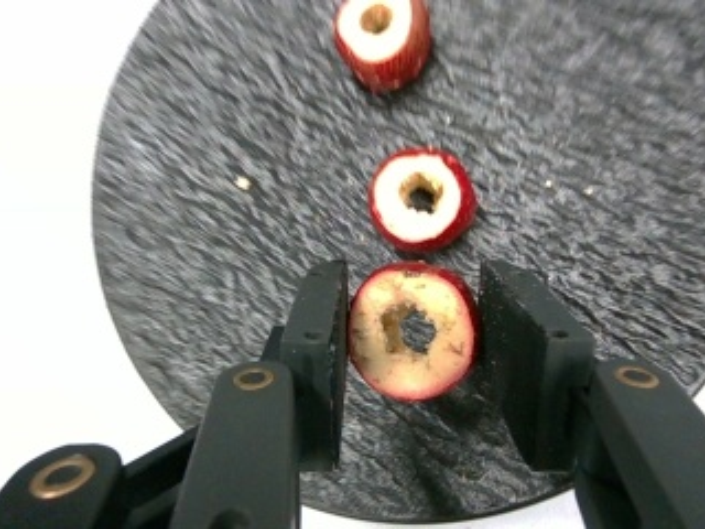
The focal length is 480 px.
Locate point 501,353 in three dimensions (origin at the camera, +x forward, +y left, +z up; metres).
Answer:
(0.087, -0.028, -0.016)

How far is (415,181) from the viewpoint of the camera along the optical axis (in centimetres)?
13.8

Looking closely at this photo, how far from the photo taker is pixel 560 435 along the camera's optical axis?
7.3 centimetres

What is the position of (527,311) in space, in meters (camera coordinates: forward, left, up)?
(0.077, -0.029, -0.008)

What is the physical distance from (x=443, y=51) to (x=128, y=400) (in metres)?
0.17

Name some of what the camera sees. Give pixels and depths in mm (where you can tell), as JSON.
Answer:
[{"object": "fruit slice", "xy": [413, 329]}, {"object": "plate", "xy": [622, 166], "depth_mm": 133}]

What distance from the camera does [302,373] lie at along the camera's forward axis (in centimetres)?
7.1

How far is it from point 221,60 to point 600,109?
12.7 centimetres

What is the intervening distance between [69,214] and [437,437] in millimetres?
170

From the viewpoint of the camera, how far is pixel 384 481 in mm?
135

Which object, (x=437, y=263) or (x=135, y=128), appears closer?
(x=437, y=263)

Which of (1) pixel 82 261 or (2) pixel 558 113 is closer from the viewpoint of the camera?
(2) pixel 558 113

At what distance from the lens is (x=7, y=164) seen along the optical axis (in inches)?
8.41

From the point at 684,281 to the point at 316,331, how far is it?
10.4 centimetres

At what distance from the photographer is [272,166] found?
16.8 centimetres

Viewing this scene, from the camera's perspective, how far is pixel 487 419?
133 millimetres

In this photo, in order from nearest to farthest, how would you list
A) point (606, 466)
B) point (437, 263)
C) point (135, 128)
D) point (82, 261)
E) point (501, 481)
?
point (606, 466) → point (501, 481) → point (437, 263) → point (135, 128) → point (82, 261)

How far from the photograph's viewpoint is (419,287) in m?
0.08
